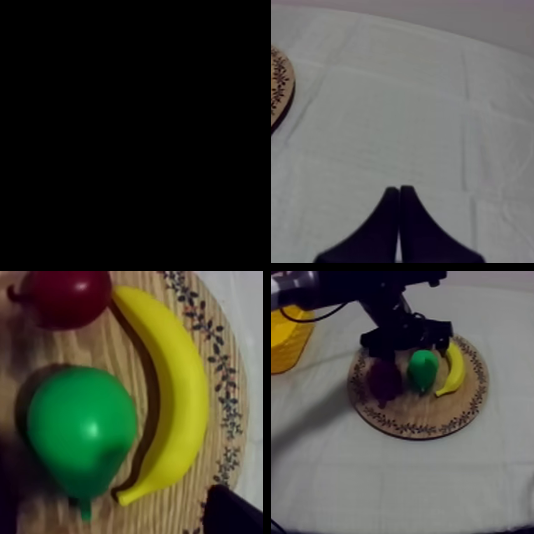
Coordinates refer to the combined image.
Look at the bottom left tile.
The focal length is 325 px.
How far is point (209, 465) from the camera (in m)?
0.26
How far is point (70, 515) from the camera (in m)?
0.24
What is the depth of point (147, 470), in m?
0.23
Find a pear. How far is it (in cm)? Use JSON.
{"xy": [82, 434], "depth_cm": 17.1}
